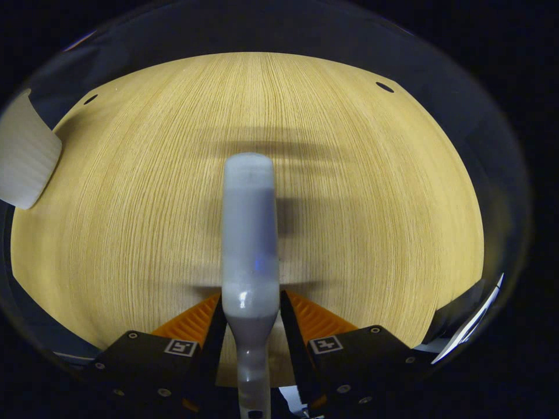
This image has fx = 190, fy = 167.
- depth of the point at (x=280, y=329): 14.0 cm
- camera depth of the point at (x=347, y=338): 7.0 cm
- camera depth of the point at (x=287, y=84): 26.6 cm
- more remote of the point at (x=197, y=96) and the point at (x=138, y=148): the point at (x=197, y=96)
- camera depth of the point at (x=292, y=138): 21.6 cm
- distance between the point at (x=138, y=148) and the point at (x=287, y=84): 27.7 cm
